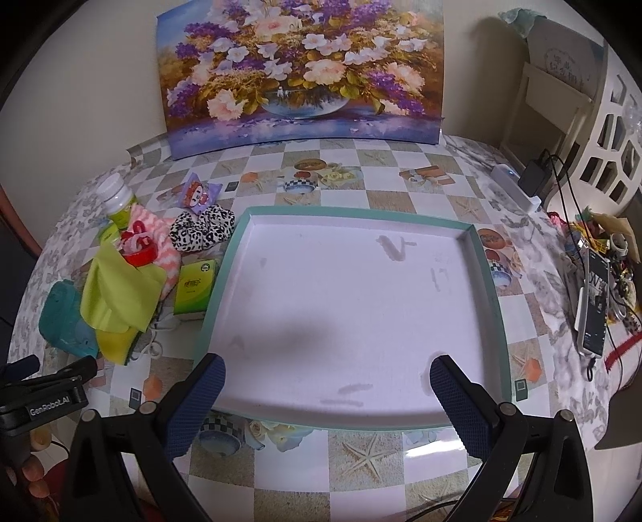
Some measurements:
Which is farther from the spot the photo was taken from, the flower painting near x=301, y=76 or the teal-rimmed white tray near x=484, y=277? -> The flower painting.
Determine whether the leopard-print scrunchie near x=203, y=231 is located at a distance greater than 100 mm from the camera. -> Yes.
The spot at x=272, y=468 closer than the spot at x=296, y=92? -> Yes.
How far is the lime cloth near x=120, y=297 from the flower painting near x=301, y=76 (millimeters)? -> Approximately 457 mm.
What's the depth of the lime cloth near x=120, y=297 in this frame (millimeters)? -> Approximately 184 mm.
